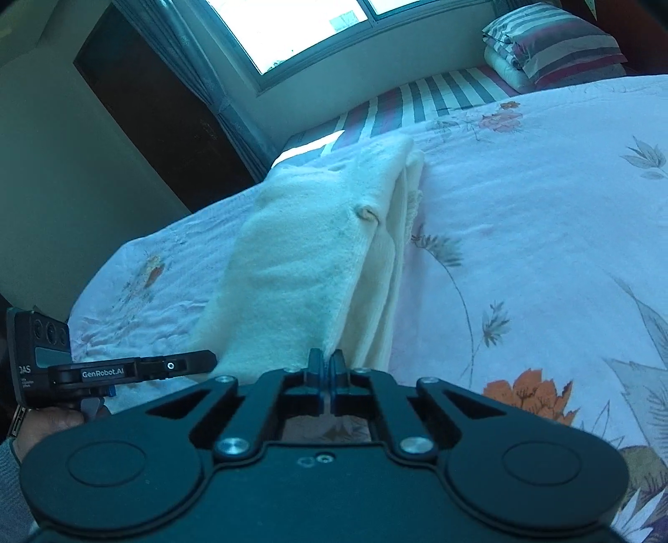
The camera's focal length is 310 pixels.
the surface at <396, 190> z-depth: 23.6 cm
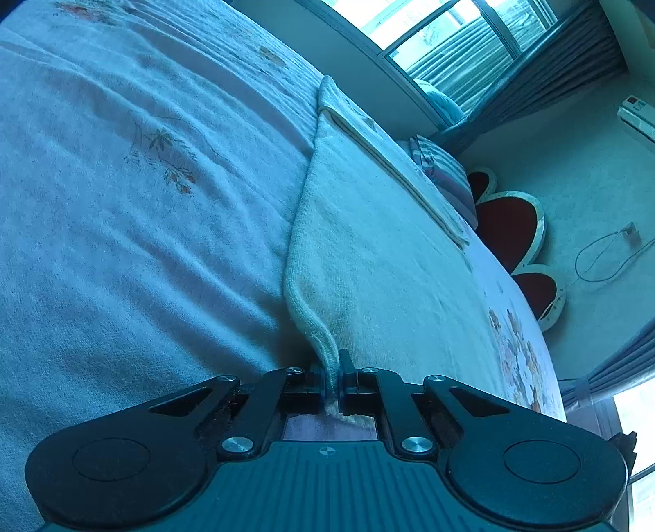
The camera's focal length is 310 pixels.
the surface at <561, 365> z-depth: 116.6 cm
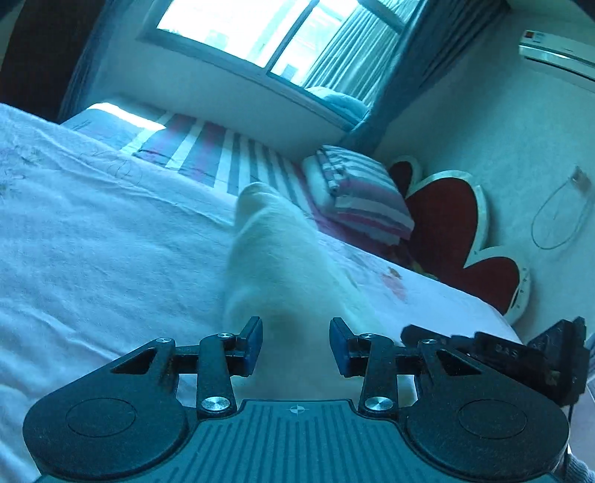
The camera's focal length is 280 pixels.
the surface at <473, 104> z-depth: 142.5 cm
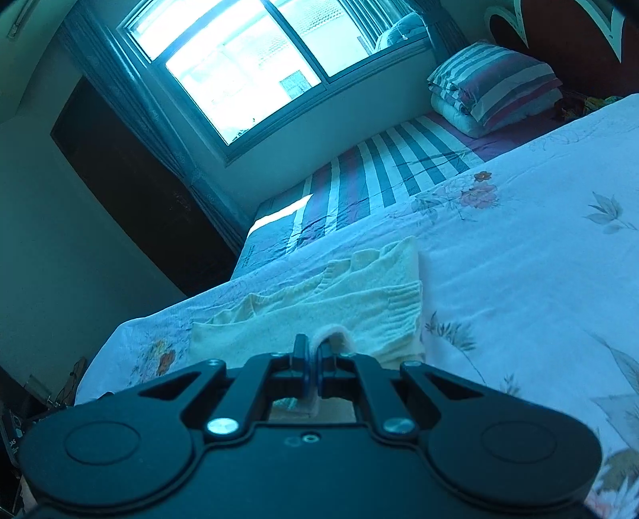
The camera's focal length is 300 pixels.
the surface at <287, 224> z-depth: 149.1 cm
